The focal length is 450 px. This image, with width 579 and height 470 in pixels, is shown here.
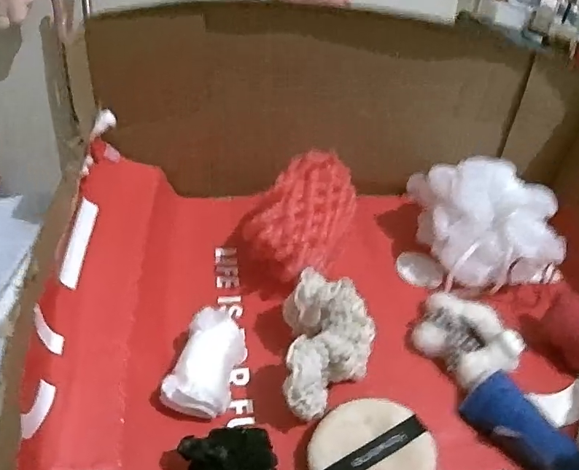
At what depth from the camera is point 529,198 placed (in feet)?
0.805

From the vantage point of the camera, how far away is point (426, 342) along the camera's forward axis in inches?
8.38

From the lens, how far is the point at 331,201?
239mm

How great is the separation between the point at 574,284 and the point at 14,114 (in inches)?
54.11

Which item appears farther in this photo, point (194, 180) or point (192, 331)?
point (194, 180)

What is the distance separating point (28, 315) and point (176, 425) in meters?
0.080

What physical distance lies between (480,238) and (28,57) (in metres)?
1.250

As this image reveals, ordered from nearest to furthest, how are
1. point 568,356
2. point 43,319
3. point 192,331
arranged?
point 43,319
point 192,331
point 568,356

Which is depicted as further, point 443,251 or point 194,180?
point 194,180

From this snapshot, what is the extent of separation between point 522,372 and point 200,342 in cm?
17.4

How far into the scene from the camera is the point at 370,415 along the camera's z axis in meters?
0.176

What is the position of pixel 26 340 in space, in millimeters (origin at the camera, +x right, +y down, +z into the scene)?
(-98, 34, 142)

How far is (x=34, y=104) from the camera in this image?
1.121 meters

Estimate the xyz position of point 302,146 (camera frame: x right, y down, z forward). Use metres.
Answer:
(0.008, -0.060, 0.296)

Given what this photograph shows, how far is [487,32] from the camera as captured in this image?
0.825 ft

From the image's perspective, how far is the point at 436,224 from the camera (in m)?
0.252

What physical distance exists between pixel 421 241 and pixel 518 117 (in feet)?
0.416

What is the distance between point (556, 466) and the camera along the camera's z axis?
161 mm

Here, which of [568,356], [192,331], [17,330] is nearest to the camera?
[17,330]

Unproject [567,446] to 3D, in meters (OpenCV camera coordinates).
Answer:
(0.135, 0.092, 0.165)

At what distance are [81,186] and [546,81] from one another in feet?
1.011

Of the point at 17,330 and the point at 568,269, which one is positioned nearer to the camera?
the point at 17,330

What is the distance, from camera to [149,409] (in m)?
0.176
